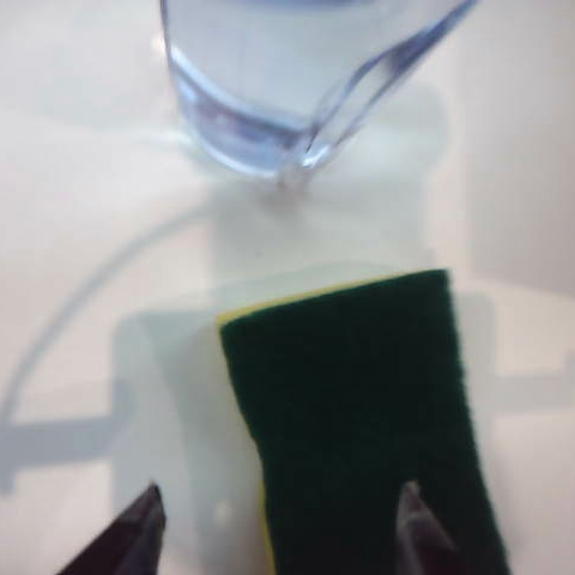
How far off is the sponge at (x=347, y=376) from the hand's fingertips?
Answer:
6.5 centimeters
